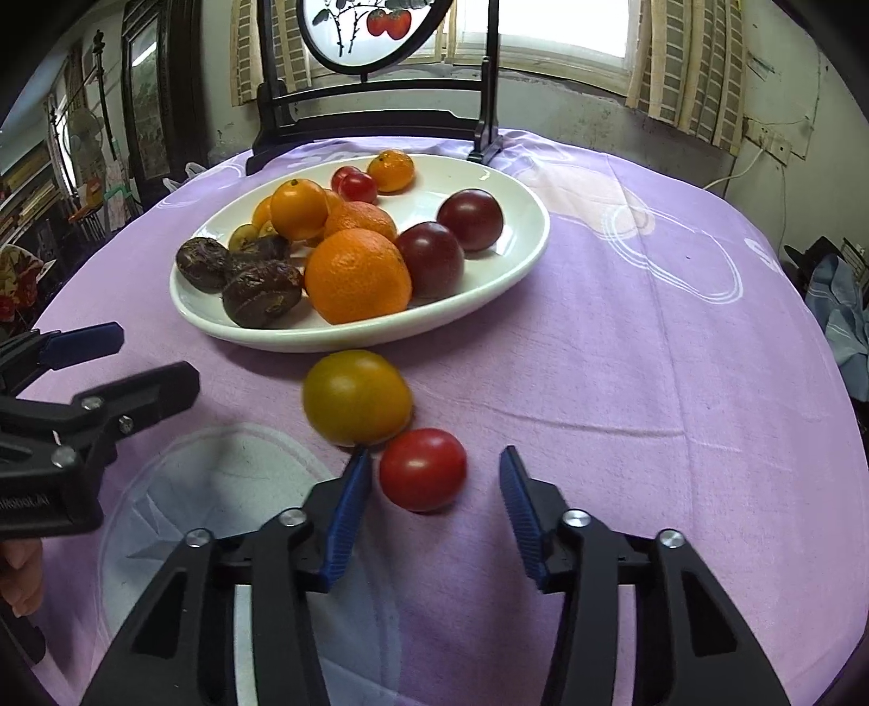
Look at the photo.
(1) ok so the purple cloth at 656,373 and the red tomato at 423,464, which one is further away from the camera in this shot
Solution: The purple cloth.
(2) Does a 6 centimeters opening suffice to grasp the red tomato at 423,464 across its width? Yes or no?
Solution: Yes.
